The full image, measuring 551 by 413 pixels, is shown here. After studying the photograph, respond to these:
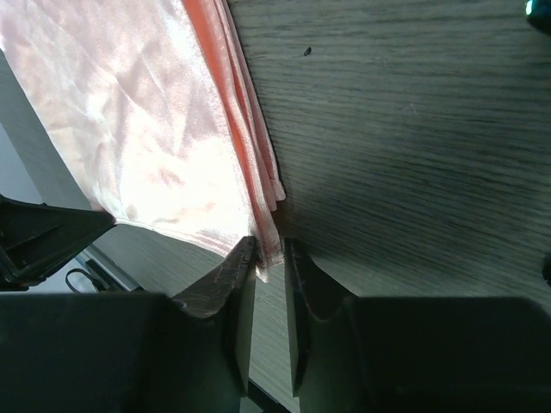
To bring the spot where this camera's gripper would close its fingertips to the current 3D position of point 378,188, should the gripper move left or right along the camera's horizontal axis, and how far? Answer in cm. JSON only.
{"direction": "right", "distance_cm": 3.5}

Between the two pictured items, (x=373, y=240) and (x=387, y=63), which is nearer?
(x=387, y=63)

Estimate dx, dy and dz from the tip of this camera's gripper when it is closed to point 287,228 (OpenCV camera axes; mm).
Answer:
(7, -8, 0)

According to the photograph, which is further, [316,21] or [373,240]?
[373,240]

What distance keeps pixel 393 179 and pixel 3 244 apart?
30.1 centimetres

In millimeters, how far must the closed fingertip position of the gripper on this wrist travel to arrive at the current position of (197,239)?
73

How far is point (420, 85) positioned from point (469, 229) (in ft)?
0.138

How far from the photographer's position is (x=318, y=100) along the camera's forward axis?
0.107 meters

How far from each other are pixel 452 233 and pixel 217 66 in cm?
9.9

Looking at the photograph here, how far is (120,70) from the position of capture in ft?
0.571

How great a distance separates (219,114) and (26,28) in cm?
20.0

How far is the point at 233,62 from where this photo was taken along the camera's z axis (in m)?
0.120

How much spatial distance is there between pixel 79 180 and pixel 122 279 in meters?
0.165

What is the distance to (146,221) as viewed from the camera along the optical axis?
24.7cm

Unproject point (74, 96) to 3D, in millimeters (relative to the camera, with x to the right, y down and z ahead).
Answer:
(-141, -76, 233)

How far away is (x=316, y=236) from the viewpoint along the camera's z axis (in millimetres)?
139

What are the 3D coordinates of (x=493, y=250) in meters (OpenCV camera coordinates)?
(0.060, 0.012, 0.092)

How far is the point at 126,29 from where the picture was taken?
15.3 cm

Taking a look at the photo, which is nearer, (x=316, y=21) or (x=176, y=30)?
(x=316, y=21)

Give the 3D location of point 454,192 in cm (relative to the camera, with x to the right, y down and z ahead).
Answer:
(4.9, -0.4, 9.2)

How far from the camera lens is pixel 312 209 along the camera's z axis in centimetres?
13.2

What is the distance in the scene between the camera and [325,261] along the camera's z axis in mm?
142

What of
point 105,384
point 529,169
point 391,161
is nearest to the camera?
point 105,384

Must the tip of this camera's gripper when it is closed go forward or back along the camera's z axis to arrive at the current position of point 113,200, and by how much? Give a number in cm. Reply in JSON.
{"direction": "forward", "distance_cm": 12.6}

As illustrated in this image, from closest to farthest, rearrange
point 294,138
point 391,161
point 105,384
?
point 105,384 → point 391,161 → point 294,138

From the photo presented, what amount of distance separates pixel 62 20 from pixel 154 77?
0.298 feet

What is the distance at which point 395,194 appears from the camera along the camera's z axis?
0.105 m
